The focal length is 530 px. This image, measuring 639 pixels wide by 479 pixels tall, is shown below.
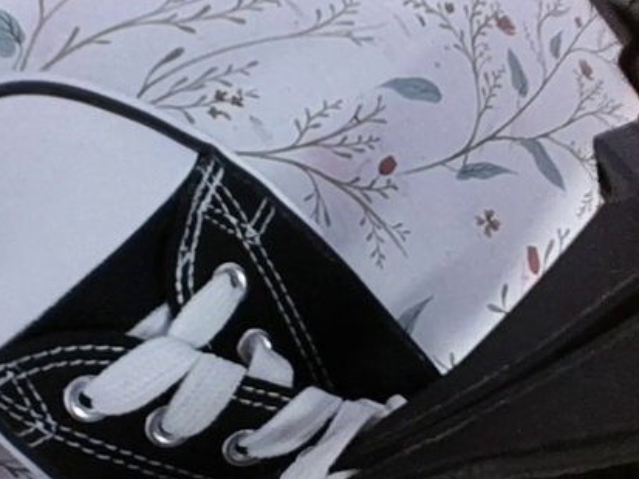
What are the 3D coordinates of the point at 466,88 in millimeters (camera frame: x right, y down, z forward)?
(58, -59, 196)

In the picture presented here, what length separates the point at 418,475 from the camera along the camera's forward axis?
0.085 m

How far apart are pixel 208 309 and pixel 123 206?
0.090ft

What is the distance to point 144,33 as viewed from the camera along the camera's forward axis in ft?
0.487

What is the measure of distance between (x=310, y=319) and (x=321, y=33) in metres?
0.104

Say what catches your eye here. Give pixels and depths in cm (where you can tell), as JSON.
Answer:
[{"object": "white laces", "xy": [198, 388]}, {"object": "shoe", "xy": [149, 291], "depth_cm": 10.0}]

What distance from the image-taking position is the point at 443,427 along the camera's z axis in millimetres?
87

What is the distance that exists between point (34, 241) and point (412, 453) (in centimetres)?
8.0

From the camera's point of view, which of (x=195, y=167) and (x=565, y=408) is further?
(x=195, y=167)

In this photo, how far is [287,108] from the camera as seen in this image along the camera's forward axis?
6.38 inches

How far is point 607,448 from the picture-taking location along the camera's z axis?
0.212 feet

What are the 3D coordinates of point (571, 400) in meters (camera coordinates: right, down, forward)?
(0.038, 0.024, 0.071)

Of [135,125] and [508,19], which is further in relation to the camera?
[508,19]

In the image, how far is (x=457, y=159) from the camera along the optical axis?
0.610ft

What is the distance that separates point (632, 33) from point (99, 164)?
0.312 ft

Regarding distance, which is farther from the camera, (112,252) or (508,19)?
(508,19)

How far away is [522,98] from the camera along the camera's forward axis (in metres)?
0.209

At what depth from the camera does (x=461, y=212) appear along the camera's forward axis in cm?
18.1
